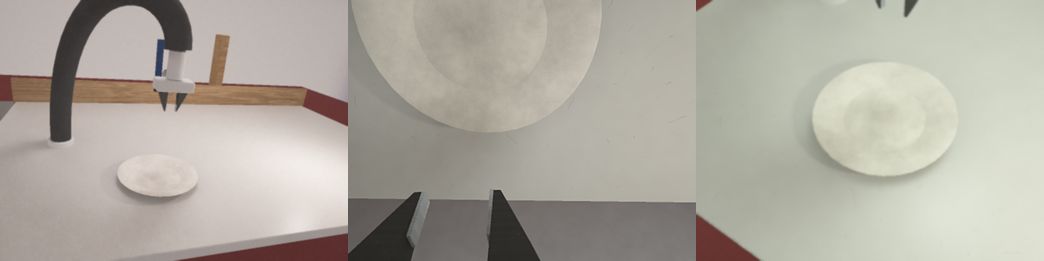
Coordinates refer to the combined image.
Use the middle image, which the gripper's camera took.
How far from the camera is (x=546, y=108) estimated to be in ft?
1.068

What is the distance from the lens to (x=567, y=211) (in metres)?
0.699

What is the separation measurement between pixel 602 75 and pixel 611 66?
1.4cm

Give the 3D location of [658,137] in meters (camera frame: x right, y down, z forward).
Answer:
(0.201, 0.011, 0.376)

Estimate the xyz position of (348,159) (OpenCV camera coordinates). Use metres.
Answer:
(-0.277, 0.046, 0.398)

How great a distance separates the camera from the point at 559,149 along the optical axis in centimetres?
38.9

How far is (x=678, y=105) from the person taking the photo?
0.345 m

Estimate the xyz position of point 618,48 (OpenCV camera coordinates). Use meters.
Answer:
(0.111, -0.094, 0.301)

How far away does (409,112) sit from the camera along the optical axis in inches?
13.73

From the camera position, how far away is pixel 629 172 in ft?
1.370

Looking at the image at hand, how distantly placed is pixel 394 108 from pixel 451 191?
177mm

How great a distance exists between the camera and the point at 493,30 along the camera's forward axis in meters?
0.285

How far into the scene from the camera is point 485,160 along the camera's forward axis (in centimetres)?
40.1

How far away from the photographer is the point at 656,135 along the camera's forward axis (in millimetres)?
374
